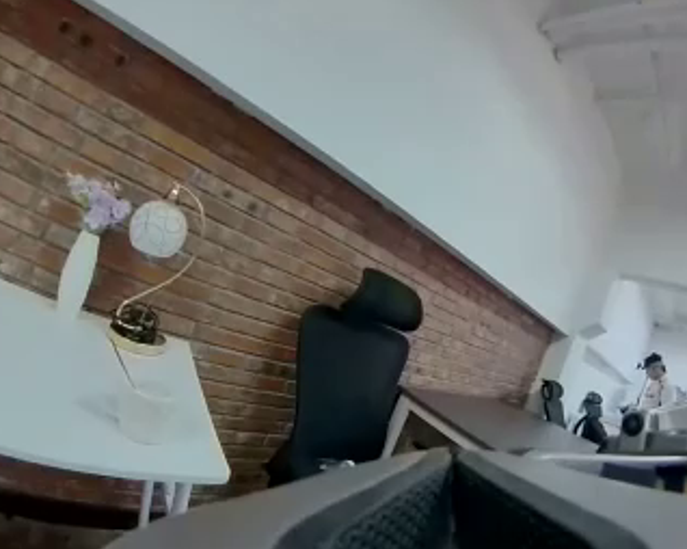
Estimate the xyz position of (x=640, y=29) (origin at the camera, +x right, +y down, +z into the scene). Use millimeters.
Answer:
(1387, -1338, 988)

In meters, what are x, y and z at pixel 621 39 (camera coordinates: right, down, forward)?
(1.325, -1.296, 1.085)

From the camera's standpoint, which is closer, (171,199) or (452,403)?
(171,199)

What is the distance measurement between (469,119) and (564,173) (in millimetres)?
1005

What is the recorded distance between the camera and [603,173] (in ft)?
6.832

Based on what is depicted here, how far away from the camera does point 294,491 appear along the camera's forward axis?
79mm

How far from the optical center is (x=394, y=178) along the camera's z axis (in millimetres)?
1122

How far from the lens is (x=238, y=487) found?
1.189m

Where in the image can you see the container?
(145, 413)

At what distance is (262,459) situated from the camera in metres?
1.220

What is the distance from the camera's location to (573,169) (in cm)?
179.0

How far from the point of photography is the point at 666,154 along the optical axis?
1803 mm

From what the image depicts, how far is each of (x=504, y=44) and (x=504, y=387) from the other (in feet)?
7.119

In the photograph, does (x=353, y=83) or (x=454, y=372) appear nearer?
(x=353, y=83)

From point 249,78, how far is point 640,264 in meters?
2.961

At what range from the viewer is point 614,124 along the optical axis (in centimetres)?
193.3

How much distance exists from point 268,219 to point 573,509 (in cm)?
110.3

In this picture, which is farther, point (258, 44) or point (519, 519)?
point (258, 44)
